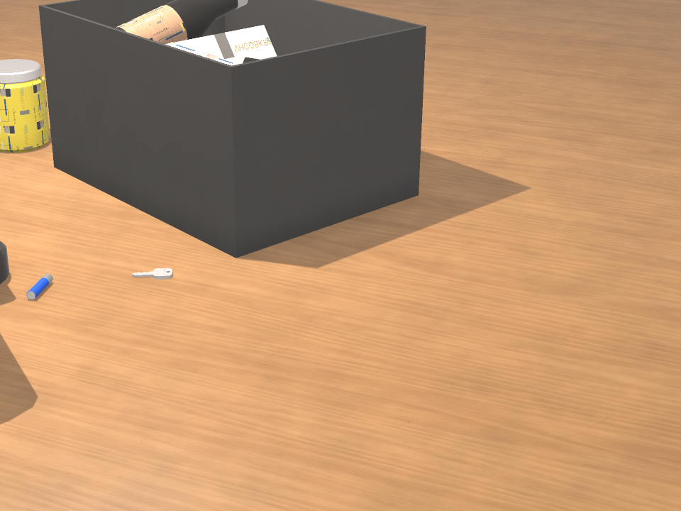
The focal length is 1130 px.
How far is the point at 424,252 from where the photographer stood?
4.272ft

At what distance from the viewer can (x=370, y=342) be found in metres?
1.103

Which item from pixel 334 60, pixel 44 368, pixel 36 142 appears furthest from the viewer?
pixel 36 142

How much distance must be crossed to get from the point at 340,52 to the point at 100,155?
357 millimetres

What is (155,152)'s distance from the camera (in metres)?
1.344

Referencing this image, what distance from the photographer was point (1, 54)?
209.7 cm

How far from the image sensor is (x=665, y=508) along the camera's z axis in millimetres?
868

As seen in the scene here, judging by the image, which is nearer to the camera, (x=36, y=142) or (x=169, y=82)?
(x=169, y=82)

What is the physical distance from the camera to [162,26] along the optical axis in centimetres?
144.2

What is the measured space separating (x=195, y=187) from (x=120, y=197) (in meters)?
0.173

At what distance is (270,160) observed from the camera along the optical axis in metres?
1.270

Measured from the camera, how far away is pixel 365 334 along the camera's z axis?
1.118 meters

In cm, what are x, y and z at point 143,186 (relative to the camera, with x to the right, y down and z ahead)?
(-24.1, -8.5, 138.5)

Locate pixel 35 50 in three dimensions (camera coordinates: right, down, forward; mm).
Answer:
(-573, -386, 2129)

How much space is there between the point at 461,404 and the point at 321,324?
0.639ft

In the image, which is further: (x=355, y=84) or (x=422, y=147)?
(x=422, y=147)

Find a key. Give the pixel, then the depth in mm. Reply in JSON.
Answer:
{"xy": [156, 273], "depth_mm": 1231}

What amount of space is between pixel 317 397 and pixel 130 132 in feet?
1.680
